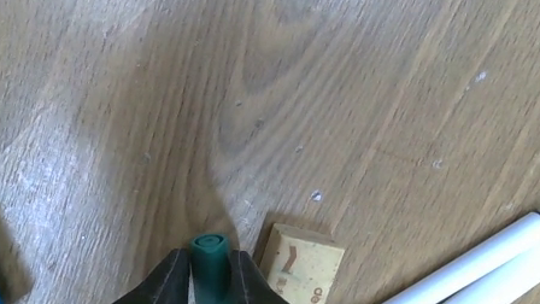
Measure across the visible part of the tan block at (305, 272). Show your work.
Actual size ≈ 2.4 cm
Opposite edges: (261, 254), (332, 284)
Size in the image = sqrt((332 - 261)^2 + (284 - 254)^2) = 77 px
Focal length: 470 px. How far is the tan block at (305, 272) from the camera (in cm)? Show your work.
Distance from the camera = focal length * actual size / size in the image = 470 * 2.4 / 77 = 14.6 cm
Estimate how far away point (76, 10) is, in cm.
12.5
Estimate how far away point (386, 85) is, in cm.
14.5
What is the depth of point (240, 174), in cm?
14.7
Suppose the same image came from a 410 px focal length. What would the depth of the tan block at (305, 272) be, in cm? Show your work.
Distance from the camera = focal length * actual size / size in the image = 410 * 2.4 / 77 = 12.8 cm
